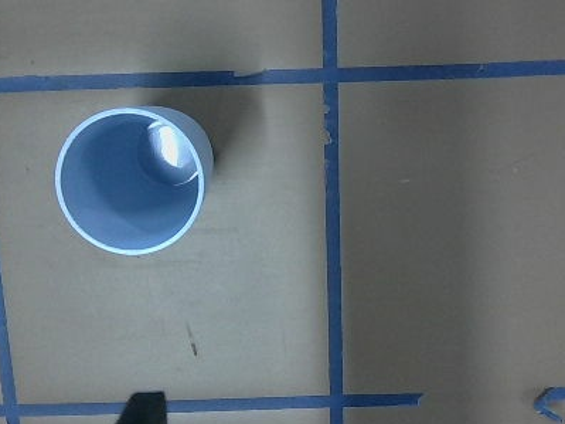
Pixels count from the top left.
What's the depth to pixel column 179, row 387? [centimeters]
Roughly 49.6 cm

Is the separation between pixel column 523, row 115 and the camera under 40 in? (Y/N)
Y

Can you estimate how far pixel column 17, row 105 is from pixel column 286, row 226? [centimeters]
Roughly 19.9 cm

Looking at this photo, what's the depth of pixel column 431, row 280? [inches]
Roughly 18.4 in

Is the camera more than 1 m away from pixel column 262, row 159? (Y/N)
N

